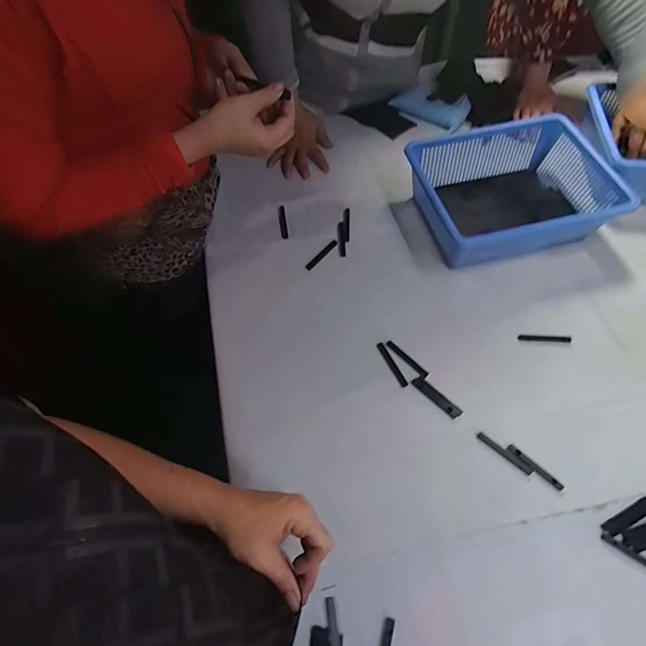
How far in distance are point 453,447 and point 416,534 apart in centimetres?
12.0

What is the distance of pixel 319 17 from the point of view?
759 mm

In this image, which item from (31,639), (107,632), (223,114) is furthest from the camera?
(223,114)

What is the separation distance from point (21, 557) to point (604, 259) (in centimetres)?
80.7

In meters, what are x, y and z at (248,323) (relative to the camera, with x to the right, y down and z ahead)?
(-0.118, 0.001, 0.621)

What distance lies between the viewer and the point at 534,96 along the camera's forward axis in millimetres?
878

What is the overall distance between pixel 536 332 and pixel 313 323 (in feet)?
1.14

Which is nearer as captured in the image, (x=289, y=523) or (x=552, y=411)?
(x=289, y=523)

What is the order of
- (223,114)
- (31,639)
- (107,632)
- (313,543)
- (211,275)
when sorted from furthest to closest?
(211,275)
(223,114)
(313,543)
(107,632)
(31,639)

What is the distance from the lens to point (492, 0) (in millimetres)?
1032

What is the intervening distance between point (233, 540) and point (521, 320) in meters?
0.51

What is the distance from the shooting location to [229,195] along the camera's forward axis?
780mm

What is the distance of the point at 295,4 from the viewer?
756 mm

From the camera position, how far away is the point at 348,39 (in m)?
0.76

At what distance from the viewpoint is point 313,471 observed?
50.5 cm

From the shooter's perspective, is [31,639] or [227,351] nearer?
[31,639]

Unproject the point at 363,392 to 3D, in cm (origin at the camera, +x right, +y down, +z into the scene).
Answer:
(5.7, 9.9, 54.6)

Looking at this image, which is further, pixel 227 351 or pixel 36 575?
pixel 227 351

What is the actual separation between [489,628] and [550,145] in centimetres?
78.7

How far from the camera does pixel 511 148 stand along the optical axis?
2.444 ft

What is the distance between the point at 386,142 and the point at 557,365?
1.923 ft

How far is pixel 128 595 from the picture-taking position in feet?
0.66

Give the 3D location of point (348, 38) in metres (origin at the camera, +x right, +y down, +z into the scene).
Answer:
(0.050, -0.552, 0.761)
